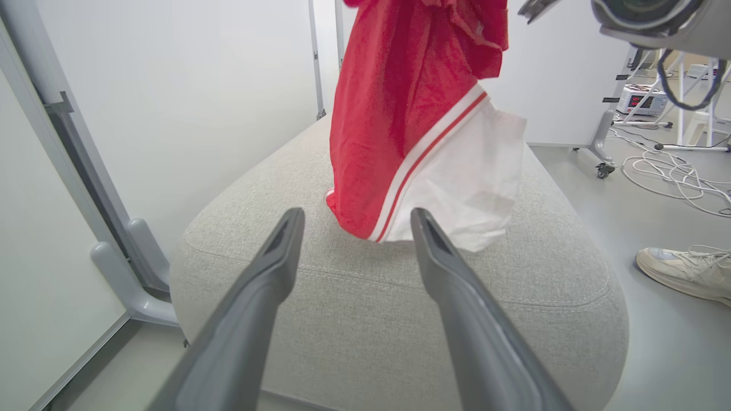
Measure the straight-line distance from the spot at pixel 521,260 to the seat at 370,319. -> 0.16 metres.
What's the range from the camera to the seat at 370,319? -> 0.28 metres.
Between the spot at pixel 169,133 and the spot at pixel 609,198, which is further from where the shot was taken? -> The spot at pixel 609,198.
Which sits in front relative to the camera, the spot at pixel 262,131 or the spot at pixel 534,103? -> The spot at pixel 262,131.
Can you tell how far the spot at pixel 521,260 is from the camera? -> 0.28 metres.
